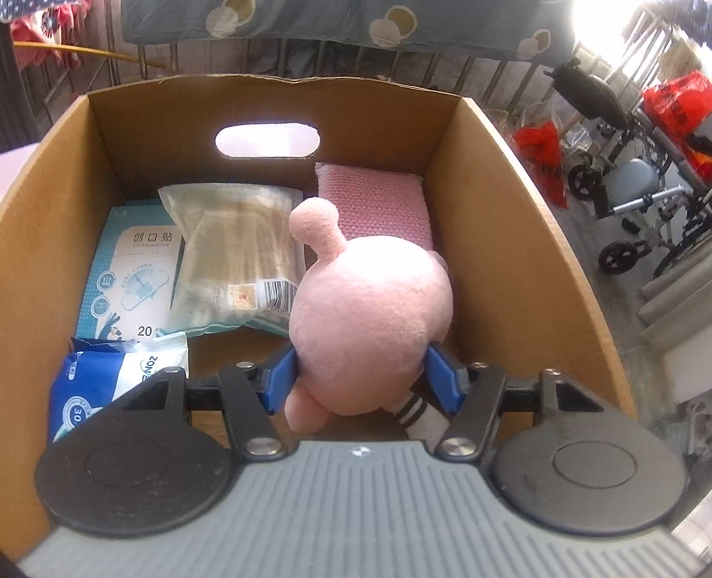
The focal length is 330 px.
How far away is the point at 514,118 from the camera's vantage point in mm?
1323

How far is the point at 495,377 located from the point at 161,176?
253 mm

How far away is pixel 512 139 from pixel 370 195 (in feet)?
3.96

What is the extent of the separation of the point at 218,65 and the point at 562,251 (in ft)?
4.62

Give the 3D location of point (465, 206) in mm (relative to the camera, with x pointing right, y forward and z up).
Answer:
(72, 218, 46)

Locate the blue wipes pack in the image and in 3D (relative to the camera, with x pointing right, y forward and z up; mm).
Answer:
[107, 378], at (-124, 122, -52)

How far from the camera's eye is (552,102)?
1.20 metres

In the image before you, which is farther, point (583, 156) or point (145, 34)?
point (583, 156)

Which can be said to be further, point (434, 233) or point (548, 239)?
point (434, 233)

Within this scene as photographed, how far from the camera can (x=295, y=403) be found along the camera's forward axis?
13.3cm

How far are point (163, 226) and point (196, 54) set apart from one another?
125.7 cm

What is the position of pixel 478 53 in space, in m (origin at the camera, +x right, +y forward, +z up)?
(0.460, 1.036, 0.856)

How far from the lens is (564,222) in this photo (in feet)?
3.62

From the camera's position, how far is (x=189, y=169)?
0.717 feet

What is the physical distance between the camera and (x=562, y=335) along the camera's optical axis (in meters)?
0.14

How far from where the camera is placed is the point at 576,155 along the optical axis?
3.771 ft

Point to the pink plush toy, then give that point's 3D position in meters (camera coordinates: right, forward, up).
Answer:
(372, 303), at (0.004, 0.124, -0.011)

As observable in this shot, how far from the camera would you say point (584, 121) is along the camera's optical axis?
118.6 cm

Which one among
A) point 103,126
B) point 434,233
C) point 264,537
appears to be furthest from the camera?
point 434,233

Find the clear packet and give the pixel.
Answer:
(236, 262)
